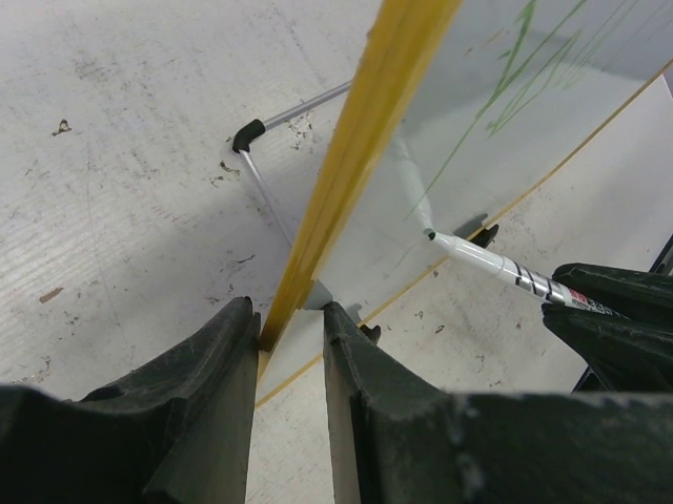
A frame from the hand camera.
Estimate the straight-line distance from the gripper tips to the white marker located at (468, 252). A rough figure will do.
Right now, the white marker located at (468, 252) is 8 centimeters from the gripper tips.

